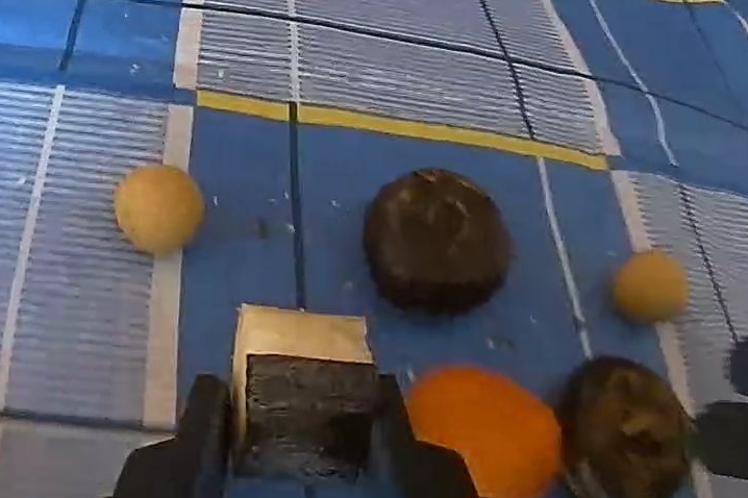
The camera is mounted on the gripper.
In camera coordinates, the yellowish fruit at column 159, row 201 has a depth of 16.3 cm.
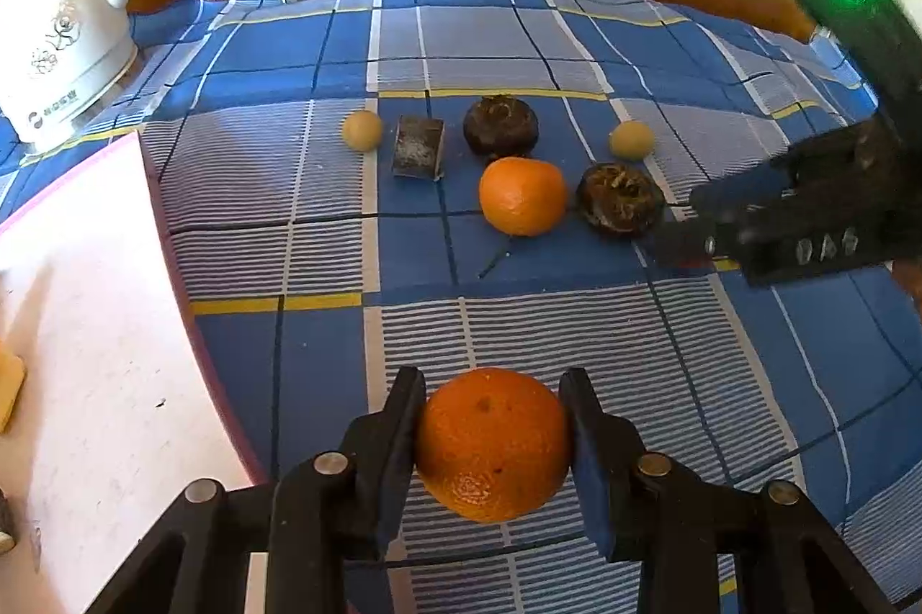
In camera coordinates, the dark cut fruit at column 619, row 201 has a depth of 21.1 cm.
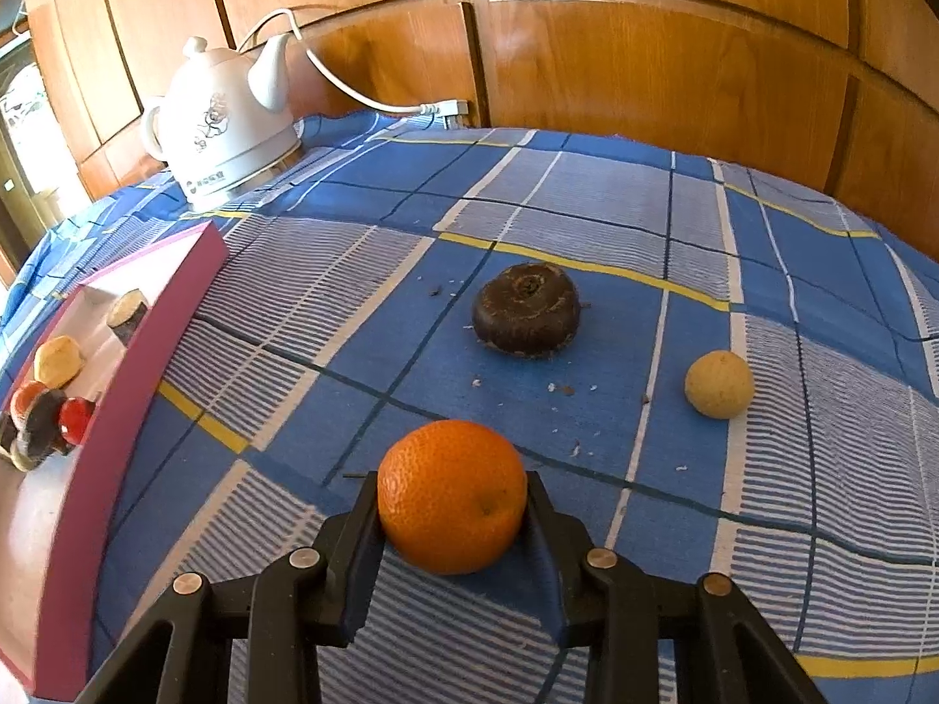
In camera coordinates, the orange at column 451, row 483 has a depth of 9.2 cm.
